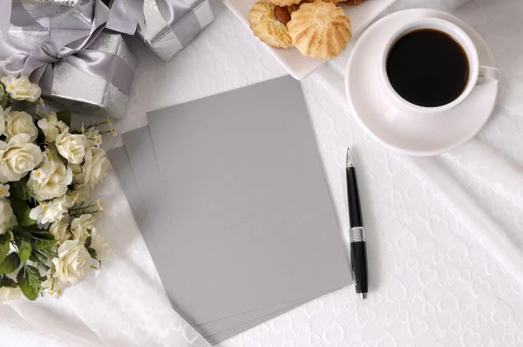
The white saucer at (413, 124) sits 73.9 cm from the camera.
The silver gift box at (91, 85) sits 77.9 cm from the camera.
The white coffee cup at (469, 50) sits 71.4 cm from the camera.
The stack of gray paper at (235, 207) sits 81.9 cm from the camera.
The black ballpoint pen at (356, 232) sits 80.1 cm from the camera.
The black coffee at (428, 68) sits 73.7 cm from the camera.
